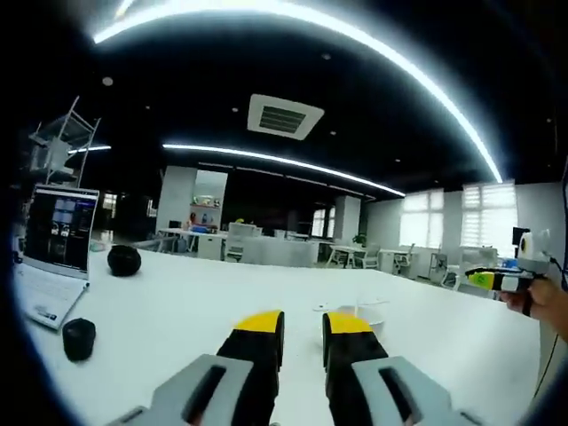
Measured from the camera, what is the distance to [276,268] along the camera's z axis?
99.7 cm

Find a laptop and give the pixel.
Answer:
(55, 244)

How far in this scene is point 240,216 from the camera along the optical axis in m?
5.040

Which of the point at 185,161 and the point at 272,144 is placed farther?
the point at 185,161

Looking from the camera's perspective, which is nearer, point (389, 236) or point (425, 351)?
point (425, 351)

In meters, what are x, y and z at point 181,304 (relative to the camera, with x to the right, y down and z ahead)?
(-0.285, 0.187, 0.362)

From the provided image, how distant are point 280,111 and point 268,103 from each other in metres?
0.219

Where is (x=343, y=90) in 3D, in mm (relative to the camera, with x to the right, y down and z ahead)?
(522, -1588, 1708)

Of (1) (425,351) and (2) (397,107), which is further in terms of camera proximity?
(2) (397,107)

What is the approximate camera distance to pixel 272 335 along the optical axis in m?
0.081

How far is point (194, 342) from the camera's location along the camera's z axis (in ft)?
0.787

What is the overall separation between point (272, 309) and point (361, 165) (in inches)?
158.01

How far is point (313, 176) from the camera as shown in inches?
202.08

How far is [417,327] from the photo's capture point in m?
0.355

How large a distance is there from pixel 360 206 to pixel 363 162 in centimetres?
303.2

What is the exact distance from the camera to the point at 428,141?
2.268 meters

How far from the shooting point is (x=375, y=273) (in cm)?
110.2

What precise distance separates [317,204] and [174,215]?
170.98 inches
